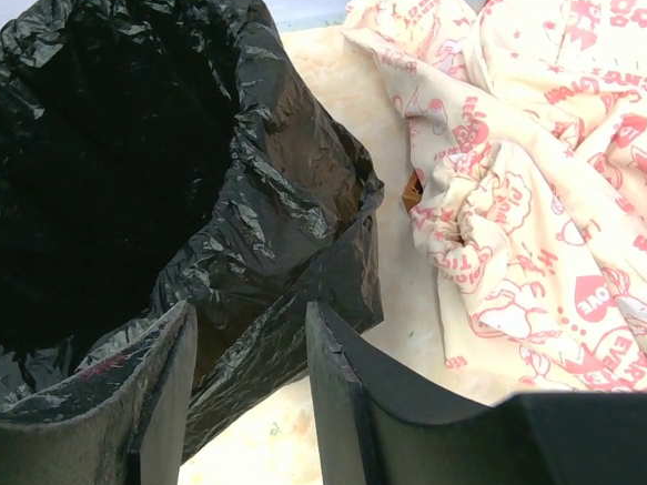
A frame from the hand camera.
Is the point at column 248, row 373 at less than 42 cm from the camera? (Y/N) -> Y
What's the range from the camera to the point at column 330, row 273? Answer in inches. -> Roughly 7.3 in from the viewpoint.
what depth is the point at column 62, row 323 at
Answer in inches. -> About 12.5 in.
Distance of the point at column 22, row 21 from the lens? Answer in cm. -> 26.6 cm, roughly.
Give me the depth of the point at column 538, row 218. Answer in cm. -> Roughly 30.7 cm.
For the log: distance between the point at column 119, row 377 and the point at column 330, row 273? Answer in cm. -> I'd say 11.1 cm.
